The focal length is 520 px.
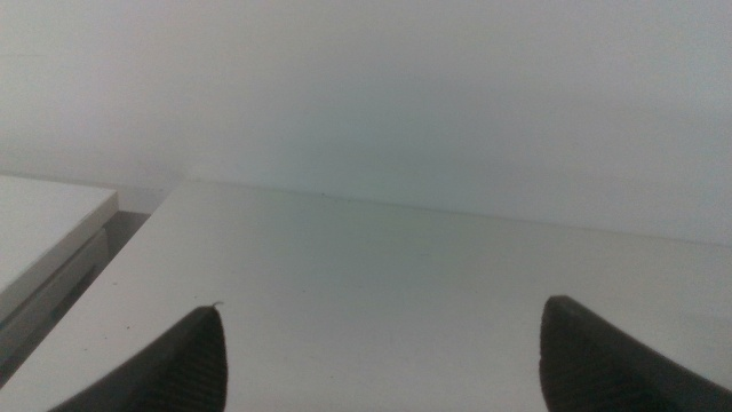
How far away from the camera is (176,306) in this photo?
1.366 ft

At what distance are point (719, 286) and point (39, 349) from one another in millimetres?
647

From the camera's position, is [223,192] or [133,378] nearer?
[133,378]

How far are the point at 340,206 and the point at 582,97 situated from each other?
11.94 inches

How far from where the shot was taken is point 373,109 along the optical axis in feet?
1.953

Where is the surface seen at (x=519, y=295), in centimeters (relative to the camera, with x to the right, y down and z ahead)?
(14.8, 8.6, 49.7)

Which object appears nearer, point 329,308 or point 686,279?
point 329,308

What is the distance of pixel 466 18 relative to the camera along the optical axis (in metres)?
0.552

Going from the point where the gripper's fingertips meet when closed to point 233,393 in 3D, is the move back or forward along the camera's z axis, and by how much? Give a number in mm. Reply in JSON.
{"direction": "forward", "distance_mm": 225}

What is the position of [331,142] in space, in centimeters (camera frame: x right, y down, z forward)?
(-4.1, -7.6, 61.4)

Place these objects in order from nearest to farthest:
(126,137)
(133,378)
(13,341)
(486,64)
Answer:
(133,378)
(13,341)
(486,64)
(126,137)

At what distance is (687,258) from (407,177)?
0.348 metres

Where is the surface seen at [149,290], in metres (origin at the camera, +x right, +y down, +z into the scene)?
(-0.179, 0.069, 0.430)

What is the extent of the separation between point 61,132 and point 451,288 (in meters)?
0.487

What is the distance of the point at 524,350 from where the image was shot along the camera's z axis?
42.2 centimetres

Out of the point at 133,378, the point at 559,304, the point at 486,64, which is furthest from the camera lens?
the point at 486,64

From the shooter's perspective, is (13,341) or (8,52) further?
(8,52)

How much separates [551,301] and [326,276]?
381mm

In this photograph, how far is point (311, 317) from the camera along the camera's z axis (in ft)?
1.396

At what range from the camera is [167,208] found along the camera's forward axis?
565 millimetres

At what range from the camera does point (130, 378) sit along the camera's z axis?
0.280ft

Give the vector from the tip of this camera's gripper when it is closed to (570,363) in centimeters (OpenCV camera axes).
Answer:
(3.7, 0.0, -1.6)

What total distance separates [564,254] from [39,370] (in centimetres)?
50.7

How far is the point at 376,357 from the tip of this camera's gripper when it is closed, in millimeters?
285

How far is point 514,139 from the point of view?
1.993 ft

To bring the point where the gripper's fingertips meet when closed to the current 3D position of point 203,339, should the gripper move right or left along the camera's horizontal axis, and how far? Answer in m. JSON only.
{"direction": "left", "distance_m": 0.037}

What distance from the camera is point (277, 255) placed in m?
0.504
